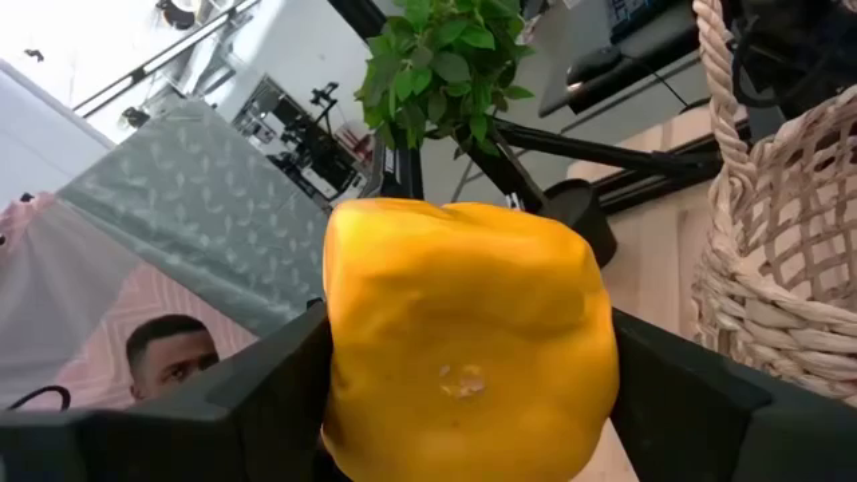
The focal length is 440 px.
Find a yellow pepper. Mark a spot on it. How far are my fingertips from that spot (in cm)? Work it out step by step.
Where the fingertips would meet: pixel (467, 317), depth ≈ 10.9 cm
Yellow pepper: pixel (474, 382), depth ≈ 8.4 cm
Forward = object depth − fingertip depth = 8.4 − 10.9 = -2.5 cm
Right of the fingertips ≈ -0.1 cm
Down from the fingertips ≈ 0.8 cm
Total distance = √(forward² + right² + down²) = √((-2.5)² + (-0.1)² + 0.8²) = 2.6 cm
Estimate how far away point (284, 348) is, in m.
0.077
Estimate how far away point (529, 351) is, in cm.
8.3
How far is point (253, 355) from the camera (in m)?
0.075
